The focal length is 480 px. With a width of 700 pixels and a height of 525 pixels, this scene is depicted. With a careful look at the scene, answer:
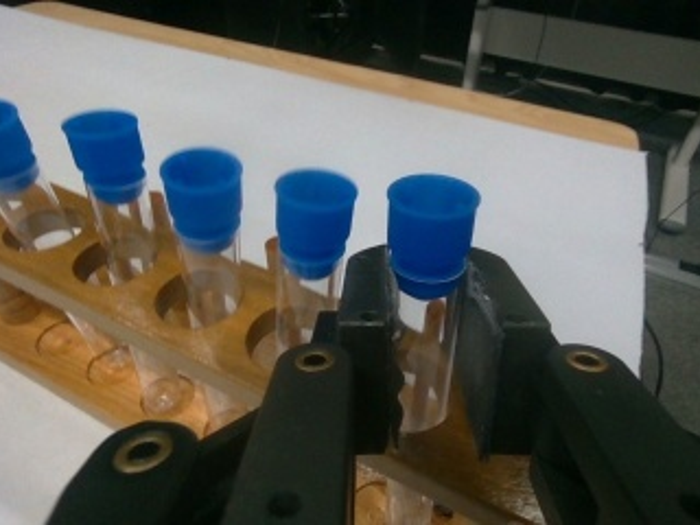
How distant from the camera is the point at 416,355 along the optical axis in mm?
82

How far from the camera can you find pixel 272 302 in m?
0.129

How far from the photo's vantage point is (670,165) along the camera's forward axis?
4.832 ft

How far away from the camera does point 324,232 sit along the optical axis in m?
0.093

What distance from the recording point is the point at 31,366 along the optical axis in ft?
0.651

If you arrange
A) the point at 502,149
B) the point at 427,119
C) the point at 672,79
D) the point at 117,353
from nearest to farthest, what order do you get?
1. the point at 117,353
2. the point at 502,149
3. the point at 427,119
4. the point at 672,79

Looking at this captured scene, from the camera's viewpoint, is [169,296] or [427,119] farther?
[427,119]

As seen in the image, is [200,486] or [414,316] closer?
[200,486]

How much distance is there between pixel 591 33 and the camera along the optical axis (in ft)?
4.694

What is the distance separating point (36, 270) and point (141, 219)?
0.036 metres

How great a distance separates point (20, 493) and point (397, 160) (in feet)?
0.911

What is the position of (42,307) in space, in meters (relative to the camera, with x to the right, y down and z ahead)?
(-0.136, 0.020, 0.217)

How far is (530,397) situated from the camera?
7.4cm

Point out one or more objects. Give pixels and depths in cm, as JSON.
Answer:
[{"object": "wooden tube rack", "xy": [77, 296], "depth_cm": 12.9}, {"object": "end tube", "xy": [432, 232], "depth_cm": 7.2}]

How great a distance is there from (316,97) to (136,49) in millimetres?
222

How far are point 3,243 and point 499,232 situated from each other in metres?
0.240

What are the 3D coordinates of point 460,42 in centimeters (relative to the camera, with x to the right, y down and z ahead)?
(48.8, -96.8, 206.0)

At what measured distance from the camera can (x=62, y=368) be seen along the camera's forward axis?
0.643 ft
